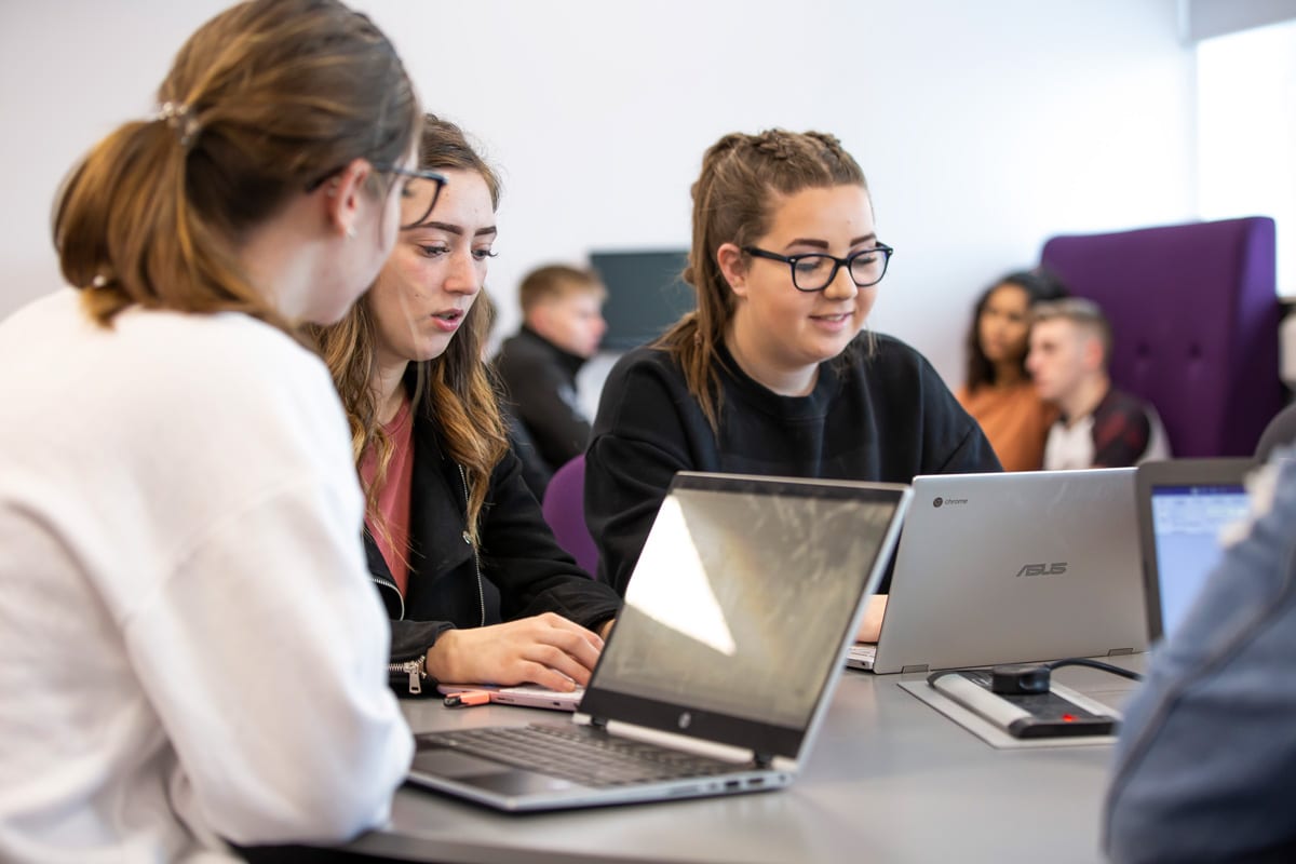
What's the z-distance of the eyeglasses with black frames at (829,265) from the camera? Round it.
The estimated depth of the eyeglasses with black frames at (829,265) from the camera is 205 cm.
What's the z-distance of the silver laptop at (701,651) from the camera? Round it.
The estimated depth of the silver laptop at (701,651) from the camera is 152 cm.
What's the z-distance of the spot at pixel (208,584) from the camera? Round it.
The estimated depth of the spot at pixel (208,584) from the camera is 134 cm.
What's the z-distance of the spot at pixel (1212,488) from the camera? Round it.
The estimated depth of the spot at pixel (1212,488) from the camera is 149 cm.
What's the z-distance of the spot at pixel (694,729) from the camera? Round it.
The estimated depth of the spot at pixel (694,729) from the camera is 149 cm.
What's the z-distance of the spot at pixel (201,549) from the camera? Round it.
The estimated depth of the spot at pixel (201,549) from the camera is 134 cm.
